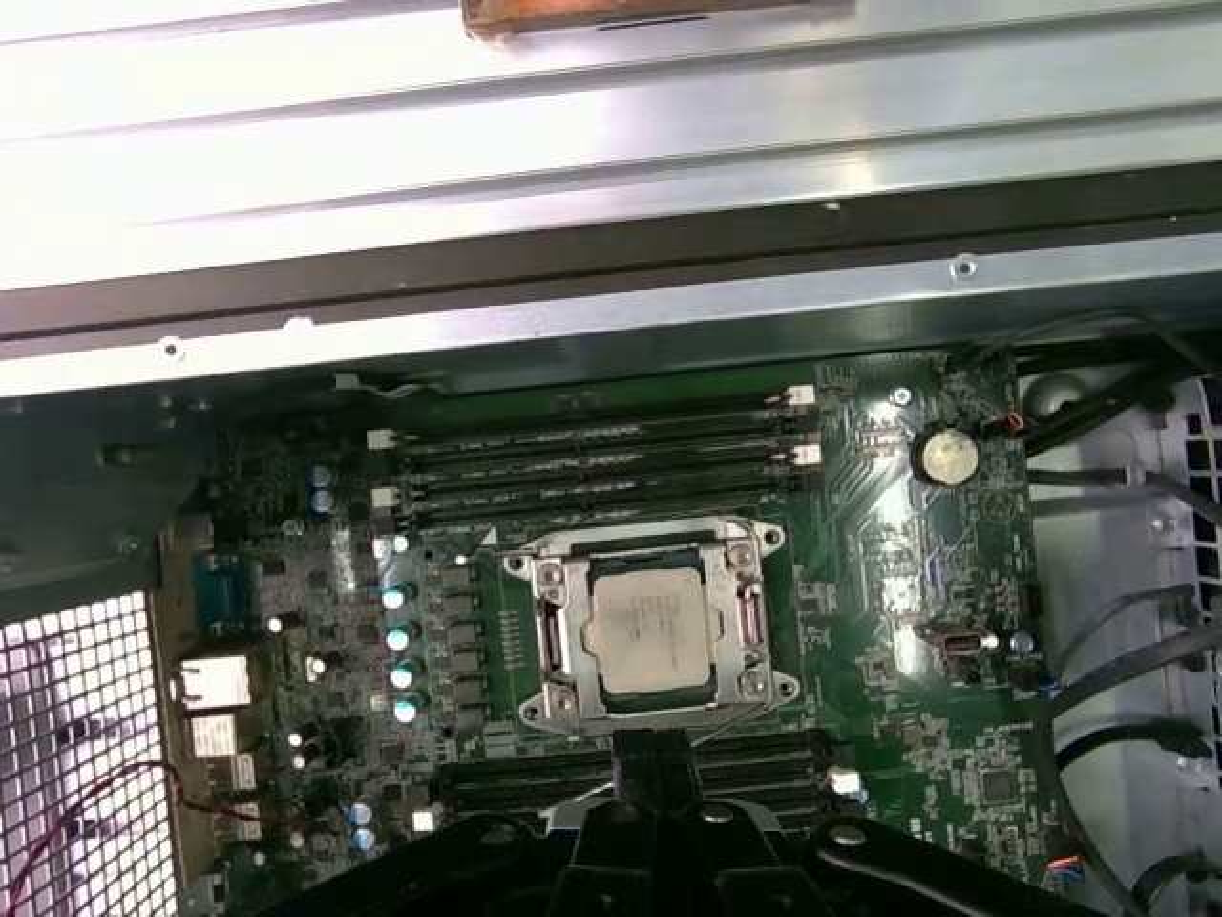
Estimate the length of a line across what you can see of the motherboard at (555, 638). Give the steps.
Actual span ≈ 29.5 cm
Endpoints: (197, 658), (1038, 613)
Span in pixels = sqrt((1038 - 197)^2 + (658 - 613)^2) = 842 px
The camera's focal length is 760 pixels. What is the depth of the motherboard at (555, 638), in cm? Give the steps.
Distance = focal length * actual span / span in pixels = 760 * 29.5 / 842 = 26.6 cm
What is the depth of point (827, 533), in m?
0.277
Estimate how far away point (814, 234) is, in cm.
12.7
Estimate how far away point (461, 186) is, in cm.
30.4
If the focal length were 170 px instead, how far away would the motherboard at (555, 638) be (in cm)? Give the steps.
Distance = focal length * actual span / span in pixels = 170 * 29.5 / 842 = 6.0 cm
